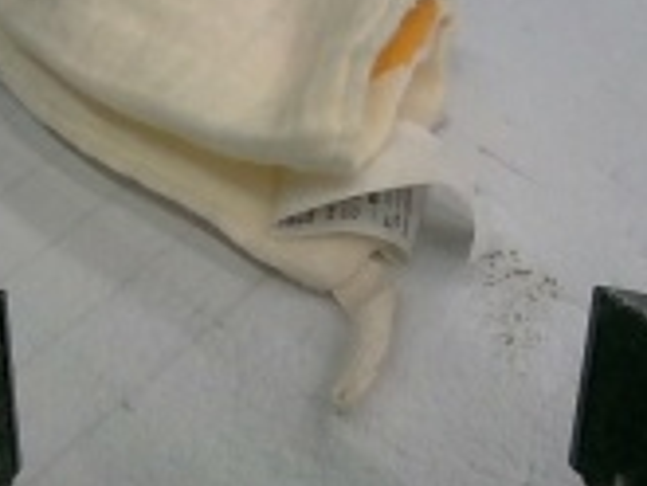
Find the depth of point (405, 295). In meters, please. 0.166 metres.
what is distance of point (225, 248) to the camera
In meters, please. 0.173 metres.
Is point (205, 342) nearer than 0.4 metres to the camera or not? Yes.
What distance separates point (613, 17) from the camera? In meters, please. 0.218 metres.
